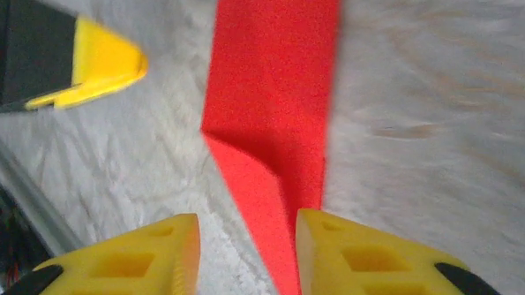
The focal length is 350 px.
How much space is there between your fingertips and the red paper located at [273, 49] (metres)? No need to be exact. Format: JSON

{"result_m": 0.13}

